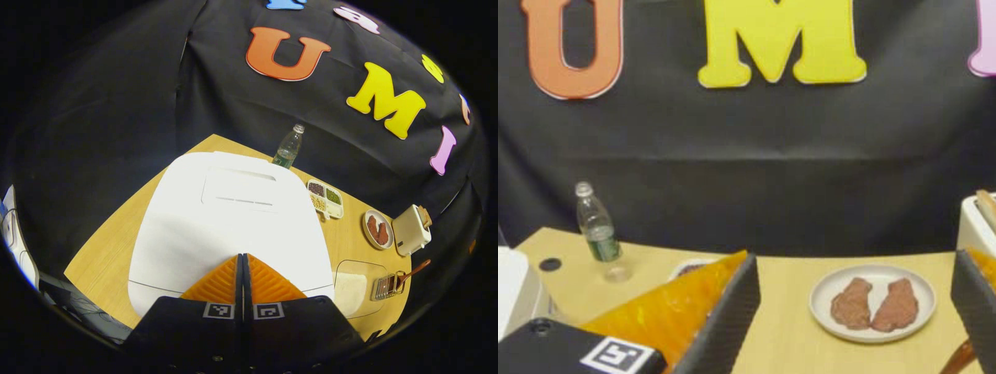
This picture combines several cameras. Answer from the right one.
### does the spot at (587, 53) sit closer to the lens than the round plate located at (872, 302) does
no

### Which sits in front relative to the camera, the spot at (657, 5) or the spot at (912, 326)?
spot at (912, 326)

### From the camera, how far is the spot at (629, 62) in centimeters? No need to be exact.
82

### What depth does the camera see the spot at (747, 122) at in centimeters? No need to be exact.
82

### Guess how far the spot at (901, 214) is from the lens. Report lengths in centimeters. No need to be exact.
83

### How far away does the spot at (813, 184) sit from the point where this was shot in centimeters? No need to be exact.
85

